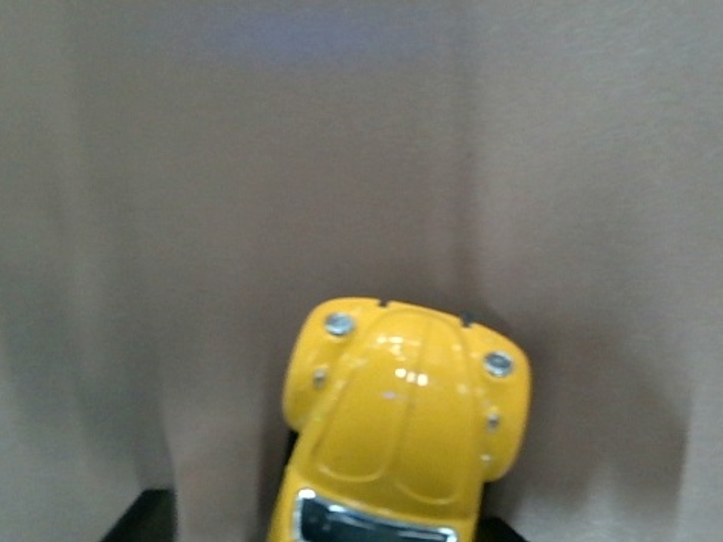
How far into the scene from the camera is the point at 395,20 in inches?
4.55

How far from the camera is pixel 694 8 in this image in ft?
0.350

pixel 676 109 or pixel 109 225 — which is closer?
pixel 676 109

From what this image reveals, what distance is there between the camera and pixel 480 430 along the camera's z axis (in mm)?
111

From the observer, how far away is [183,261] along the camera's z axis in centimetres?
13.1

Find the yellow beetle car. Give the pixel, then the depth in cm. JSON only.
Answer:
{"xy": [392, 493], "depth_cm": 10.7}

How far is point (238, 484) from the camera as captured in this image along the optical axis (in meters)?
0.139

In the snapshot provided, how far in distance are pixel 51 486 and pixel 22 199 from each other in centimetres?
7.2

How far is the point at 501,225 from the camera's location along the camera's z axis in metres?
0.119

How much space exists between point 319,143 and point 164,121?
0.110 feet

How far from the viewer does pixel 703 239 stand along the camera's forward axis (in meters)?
0.113

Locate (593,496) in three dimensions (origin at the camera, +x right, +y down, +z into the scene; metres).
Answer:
(0.051, 0.049, 0.126)

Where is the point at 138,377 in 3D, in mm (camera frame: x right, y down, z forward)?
(-52, 25, 138)

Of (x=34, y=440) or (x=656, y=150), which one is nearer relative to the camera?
(x=656, y=150)

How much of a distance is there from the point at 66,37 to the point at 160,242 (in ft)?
0.153

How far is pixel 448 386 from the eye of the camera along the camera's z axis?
109 mm

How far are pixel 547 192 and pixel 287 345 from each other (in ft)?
0.208
